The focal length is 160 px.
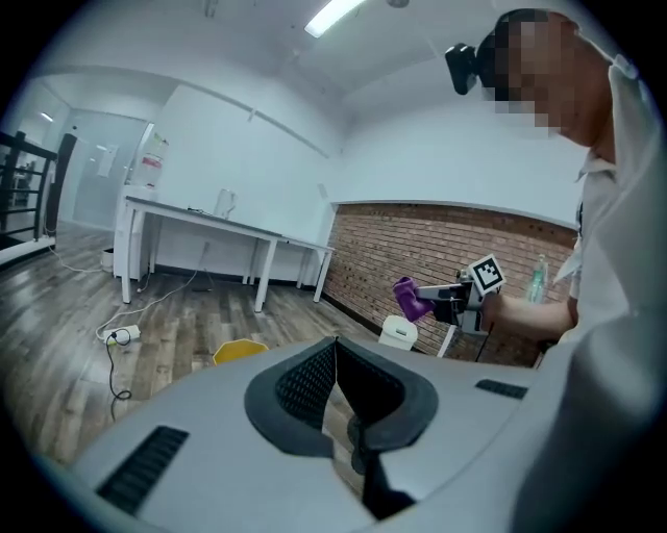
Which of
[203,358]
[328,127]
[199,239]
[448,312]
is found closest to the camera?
[448,312]

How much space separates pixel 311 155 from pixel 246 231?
5.281ft

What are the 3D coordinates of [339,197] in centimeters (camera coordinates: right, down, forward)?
(8.0, -96.2, 219.8)

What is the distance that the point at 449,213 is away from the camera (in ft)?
4.011

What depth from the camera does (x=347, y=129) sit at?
2.240 m

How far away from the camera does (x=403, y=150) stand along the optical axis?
151.8 cm

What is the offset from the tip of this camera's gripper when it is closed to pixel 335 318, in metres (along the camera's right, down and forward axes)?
(0.007, 0.578, 1.613)

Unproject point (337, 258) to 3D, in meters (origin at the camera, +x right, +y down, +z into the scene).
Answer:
(0.048, -0.056, 2.199)

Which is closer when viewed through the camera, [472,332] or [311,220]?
[472,332]

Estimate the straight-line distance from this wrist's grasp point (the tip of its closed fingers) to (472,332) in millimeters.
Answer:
316

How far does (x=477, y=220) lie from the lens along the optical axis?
1.036 m

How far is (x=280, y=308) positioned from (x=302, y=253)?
3.232ft

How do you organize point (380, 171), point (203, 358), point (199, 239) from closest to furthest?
point (203, 358) < point (199, 239) < point (380, 171)

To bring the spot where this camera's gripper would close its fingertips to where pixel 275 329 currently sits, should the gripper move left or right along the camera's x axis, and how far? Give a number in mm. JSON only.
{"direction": "left", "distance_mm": 480}

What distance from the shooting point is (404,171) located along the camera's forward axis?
1.491 meters

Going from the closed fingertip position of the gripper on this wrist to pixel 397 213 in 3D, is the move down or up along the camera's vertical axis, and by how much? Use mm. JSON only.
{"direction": "up", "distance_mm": 595}

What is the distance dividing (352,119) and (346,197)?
5.601 ft

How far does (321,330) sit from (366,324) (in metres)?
0.573

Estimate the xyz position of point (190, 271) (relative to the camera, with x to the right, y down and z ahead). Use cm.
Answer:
(-162.9, 9.7, 141.5)

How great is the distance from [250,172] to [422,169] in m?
1.905

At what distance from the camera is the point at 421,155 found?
53.37 inches

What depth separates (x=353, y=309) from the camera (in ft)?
6.095

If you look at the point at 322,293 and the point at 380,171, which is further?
the point at 322,293

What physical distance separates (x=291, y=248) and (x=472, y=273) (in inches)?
84.13

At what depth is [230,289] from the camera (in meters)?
1.558

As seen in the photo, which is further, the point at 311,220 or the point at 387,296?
the point at 311,220

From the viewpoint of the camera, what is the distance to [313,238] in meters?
2.320
